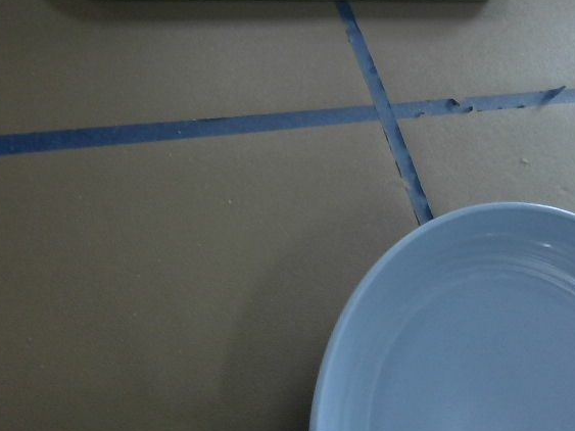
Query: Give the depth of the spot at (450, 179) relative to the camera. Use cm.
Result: 26 cm
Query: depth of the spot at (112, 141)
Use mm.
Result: 209 mm
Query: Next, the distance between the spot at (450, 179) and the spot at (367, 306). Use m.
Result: 0.10 m
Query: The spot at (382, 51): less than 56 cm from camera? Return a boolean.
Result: true
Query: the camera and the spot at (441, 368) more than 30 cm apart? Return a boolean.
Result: false
